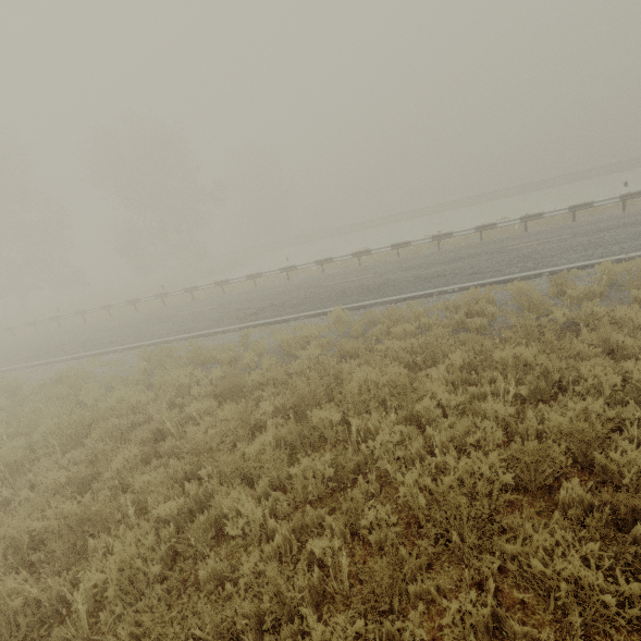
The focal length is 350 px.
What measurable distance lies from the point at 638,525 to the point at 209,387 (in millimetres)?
7040

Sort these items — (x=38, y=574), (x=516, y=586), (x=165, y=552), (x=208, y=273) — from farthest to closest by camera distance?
1. (x=208, y=273)
2. (x=38, y=574)
3. (x=165, y=552)
4. (x=516, y=586)

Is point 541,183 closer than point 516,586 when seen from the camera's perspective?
No

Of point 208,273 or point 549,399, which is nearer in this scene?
point 549,399

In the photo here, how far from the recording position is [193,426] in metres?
6.76

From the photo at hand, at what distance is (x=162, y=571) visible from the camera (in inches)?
152

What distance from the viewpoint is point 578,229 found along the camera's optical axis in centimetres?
1390

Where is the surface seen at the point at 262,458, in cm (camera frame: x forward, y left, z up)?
(519, 87, -208)

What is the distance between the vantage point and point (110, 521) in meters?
4.52

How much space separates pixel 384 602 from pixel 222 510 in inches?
85.4

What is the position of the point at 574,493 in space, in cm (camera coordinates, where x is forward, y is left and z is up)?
(340, -250, -171)

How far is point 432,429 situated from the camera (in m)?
5.12

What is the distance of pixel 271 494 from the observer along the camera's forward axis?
14.7ft

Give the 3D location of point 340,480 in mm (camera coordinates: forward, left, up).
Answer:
(4485, -253, -2082)

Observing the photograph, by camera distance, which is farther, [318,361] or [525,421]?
[318,361]

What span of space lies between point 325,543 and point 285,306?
10.3 metres

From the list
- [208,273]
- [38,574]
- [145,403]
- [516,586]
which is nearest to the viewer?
[516,586]

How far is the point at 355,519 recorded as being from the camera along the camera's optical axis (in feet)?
12.4

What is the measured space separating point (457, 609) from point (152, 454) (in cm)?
527

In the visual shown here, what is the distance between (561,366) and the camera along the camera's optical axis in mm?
5025

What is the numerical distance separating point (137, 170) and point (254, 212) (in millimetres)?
25757

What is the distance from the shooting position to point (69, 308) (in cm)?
3198
